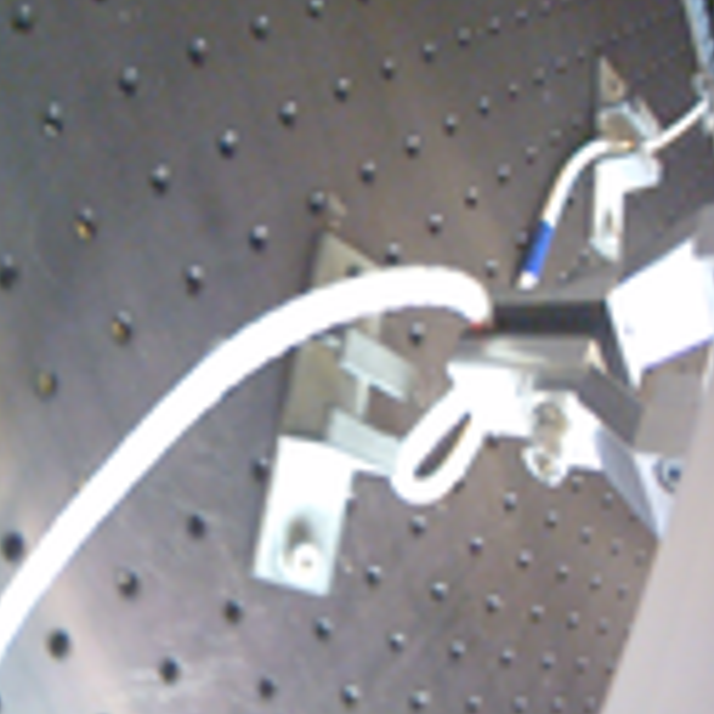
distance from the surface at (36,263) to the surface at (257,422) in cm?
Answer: 7.7
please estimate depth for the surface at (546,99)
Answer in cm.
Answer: 28.5
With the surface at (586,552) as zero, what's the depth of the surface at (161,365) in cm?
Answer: -13.0
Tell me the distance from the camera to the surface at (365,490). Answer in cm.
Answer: 21.0
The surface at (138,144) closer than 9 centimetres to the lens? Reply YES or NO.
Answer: NO.
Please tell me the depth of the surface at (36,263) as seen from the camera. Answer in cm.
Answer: 14.6
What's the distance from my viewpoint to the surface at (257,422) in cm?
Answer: 18.5
